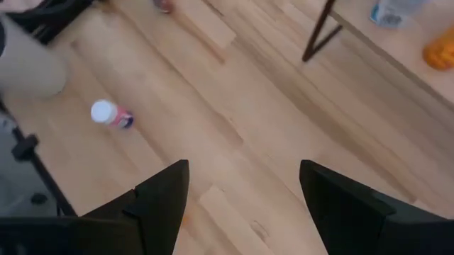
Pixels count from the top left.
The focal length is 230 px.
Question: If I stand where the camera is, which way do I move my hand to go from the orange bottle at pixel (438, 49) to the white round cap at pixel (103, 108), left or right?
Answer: left

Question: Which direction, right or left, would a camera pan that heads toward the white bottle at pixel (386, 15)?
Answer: right

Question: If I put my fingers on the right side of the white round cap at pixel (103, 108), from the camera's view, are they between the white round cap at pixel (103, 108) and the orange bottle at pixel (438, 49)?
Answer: yes

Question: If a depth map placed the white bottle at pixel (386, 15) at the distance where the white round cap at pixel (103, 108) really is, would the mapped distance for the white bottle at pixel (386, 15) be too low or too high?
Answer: too high

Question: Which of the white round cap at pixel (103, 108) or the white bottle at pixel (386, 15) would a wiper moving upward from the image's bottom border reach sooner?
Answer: the white round cap

